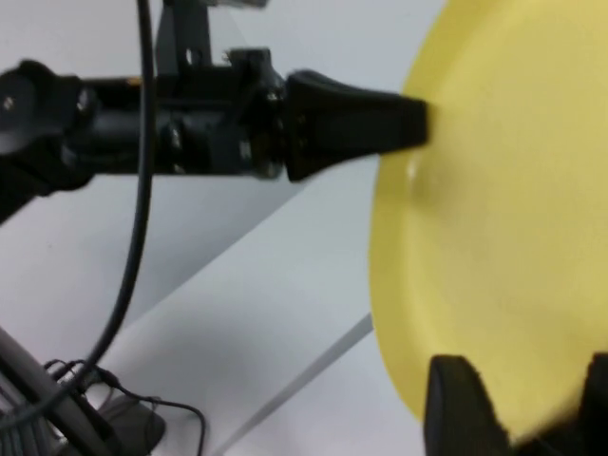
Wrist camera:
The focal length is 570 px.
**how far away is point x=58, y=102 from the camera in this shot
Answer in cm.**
32cm

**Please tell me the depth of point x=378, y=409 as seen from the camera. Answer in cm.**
61cm

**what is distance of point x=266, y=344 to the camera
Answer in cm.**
81cm

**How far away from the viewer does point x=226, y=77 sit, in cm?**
29cm

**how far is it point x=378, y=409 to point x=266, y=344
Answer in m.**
0.24m

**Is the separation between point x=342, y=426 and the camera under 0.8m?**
yep

